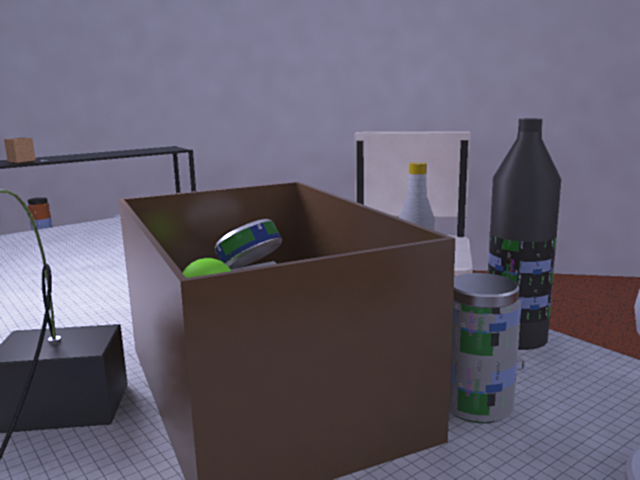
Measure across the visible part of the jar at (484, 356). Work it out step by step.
Real span ≈ 16.1 cm
Opposite edges: (482, 423), (488, 274)
Span in the image = √((488 − 482)² + (423 − 274)²) = 149 px
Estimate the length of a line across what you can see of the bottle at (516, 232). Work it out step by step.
Real span ≈ 8.4 cm
Opposite edges: (490, 230), (556, 236)
Span in the image = √((556 − 490)² + (236 − 230)²) = 66 px
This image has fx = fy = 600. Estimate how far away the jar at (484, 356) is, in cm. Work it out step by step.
Distance from the camera = focal length × real span ÷ span in the image = 600 × 16.1 ÷ 149 = 64.8 cm
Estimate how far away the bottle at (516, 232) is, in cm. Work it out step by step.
Distance from the camera = focal length × real span ÷ span in the image = 600 × 8.4 ÷ 66 = 76.4 cm
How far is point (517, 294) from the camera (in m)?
0.628
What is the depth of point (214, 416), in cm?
49.8
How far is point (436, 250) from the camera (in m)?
0.557
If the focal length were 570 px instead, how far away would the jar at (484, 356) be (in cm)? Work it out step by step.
Distance from the camera = focal length × real span ÷ span in the image = 570 × 16.1 ÷ 149 = 61.6 cm
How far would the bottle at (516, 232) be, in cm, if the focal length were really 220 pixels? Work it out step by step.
Distance from the camera = focal length × real span ÷ span in the image = 220 × 8.4 ÷ 66 = 28.0 cm
